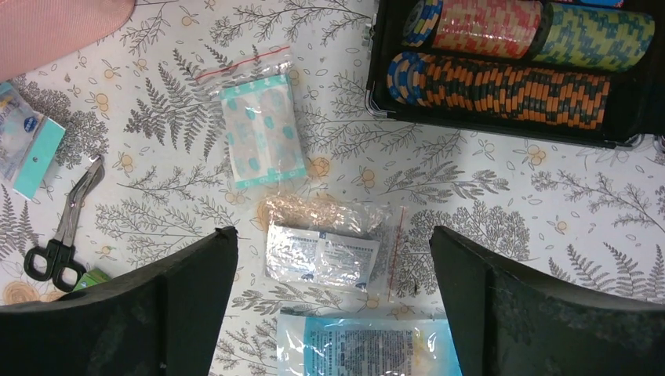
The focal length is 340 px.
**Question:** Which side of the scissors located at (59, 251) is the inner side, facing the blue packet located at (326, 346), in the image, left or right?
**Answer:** Right.

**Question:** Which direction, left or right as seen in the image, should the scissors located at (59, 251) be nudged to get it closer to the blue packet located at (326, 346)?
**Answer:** Right.

